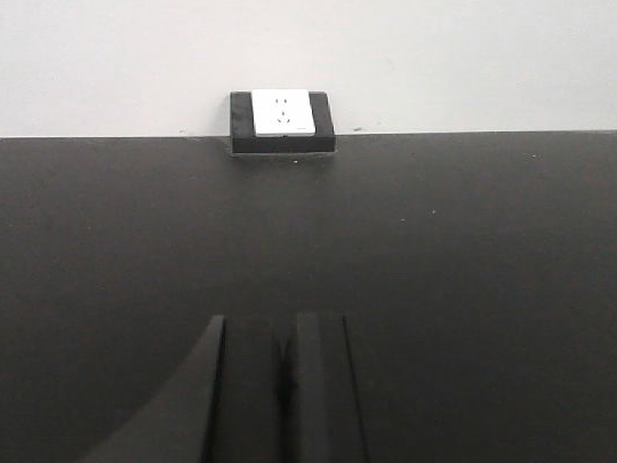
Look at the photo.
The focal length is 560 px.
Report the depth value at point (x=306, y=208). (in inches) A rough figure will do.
Its depth is about 24 in.
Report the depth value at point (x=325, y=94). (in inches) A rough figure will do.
Its depth is about 33 in.
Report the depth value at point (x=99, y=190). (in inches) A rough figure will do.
Its depth is about 25 in.
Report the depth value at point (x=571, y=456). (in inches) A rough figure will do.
Its depth is about 13 in.
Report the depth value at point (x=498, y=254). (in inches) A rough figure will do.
Its depth is about 22 in.
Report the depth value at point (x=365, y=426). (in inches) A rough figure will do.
Its depth is about 3 in.
